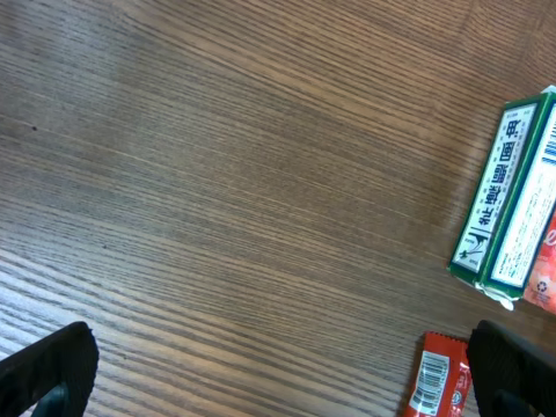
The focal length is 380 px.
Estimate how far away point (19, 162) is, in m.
0.180
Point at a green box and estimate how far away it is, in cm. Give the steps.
Location: (544, 121)
Edge pixels: (481, 177), (555, 206)
Size in the image = √((555 − 481)² + (206 − 177)²) = 79 px
Real size ≈ 3.6 cm
Distance from the camera = focal length × real size ÷ size in the image = 380 × 3.6 ÷ 79 = 17.3 cm
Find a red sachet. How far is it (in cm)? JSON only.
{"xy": [441, 386], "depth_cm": 20.4}
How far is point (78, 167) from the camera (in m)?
0.183
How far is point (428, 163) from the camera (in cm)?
19.9
